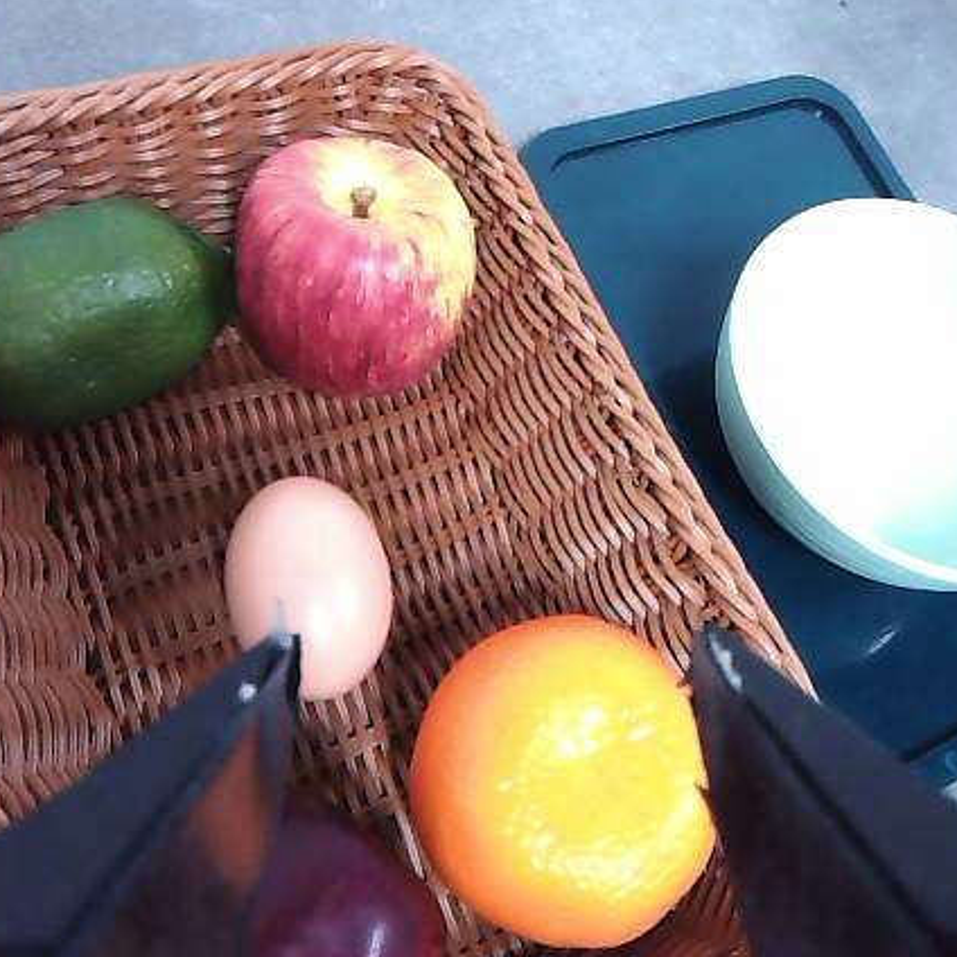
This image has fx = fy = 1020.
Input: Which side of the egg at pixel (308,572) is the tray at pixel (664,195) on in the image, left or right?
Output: right
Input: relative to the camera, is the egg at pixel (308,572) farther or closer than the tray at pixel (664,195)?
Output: closer
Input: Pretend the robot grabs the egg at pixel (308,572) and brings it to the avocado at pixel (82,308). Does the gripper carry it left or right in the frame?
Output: left
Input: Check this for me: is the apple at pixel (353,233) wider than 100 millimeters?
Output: no
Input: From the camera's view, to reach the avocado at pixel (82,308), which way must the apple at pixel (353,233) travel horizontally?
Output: left
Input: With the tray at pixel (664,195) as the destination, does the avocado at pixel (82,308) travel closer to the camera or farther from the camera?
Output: farther
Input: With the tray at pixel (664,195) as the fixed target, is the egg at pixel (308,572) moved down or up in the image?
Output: up
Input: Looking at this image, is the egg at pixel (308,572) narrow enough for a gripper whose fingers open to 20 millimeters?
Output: no
